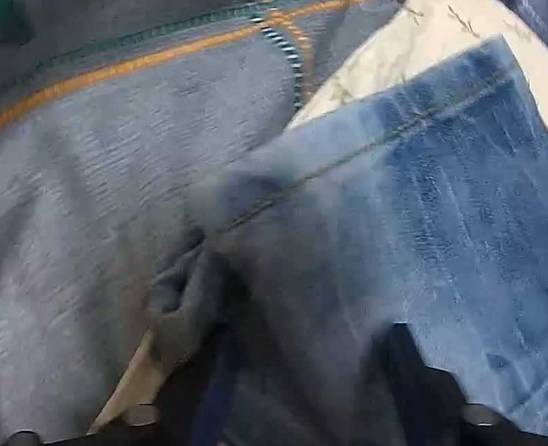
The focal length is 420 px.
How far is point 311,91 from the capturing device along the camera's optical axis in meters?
0.159

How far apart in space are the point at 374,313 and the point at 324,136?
0.052m

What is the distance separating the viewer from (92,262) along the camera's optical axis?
0.386 ft

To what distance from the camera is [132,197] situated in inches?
4.88

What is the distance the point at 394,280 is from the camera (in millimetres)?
123

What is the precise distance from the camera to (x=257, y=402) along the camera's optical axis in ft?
0.379

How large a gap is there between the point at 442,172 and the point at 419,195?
1.6 cm

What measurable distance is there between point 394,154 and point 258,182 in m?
0.045

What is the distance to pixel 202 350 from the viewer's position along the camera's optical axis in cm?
10.3

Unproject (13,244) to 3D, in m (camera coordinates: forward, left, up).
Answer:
(0.108, 0.076, -0.006)

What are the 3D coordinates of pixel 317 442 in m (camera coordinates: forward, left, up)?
(0.118, -0.012, -0.067)

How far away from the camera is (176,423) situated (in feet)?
0.247

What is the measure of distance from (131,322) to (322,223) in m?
0.062

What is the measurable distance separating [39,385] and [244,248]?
0.072 metres

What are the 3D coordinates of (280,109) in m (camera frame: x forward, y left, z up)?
(0.151, -0.002, 0.041)

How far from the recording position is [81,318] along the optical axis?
11.3 cm

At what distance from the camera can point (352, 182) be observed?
119 mm

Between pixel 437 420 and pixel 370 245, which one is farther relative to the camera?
pixel 370 245
